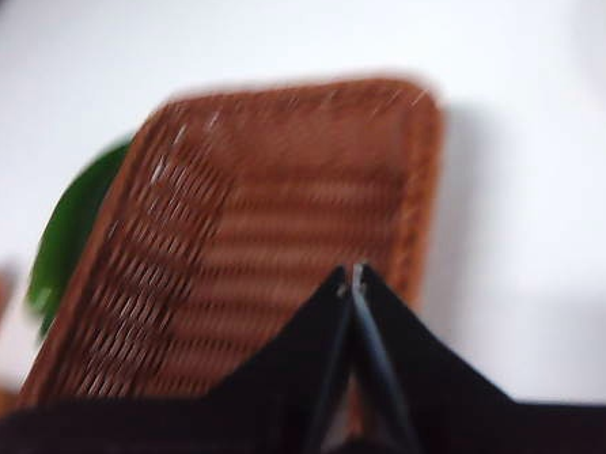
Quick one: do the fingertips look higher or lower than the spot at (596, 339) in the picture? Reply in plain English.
The fingertips are higher in the picture.
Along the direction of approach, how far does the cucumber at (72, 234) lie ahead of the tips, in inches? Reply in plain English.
For the fingertips to be even with the cucumber at (72, 234), the arm must advance 8.6 in.
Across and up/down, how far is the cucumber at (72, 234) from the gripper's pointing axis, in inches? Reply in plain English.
To center the cucumber at (72, 234) on the tool axis, the gripper moves 6.7 in to the left and 4.0 in down.
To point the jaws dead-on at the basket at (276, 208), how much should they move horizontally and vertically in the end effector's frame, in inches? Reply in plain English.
Aligning the claw with the basket at (276, 208) in the gripper's own frame takes 1.8 in to the left and 3.5 in down.
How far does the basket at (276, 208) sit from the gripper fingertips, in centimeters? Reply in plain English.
Distance from the claw tips to the basket at (276, 208) is estimated at 24.4 cm.
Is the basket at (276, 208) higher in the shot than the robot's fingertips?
Yes.
